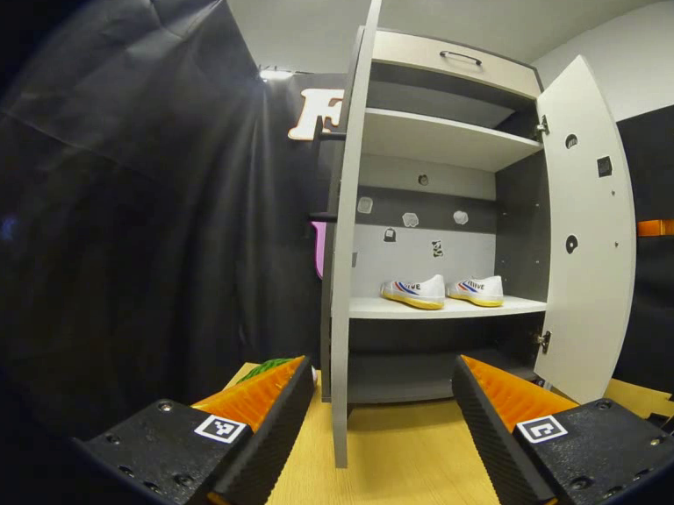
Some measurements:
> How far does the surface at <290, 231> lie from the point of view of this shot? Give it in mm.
Close to 999 millimetres.
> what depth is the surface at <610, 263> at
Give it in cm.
Depth: 30.0 centimetres.
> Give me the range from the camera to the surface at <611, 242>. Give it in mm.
Approximately 298 millimetres.
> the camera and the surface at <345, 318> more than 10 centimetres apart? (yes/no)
yes
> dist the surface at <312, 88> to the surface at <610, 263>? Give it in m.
Looks like 1.192 metres.
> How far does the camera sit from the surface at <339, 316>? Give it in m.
I'd say 0.227 metres.
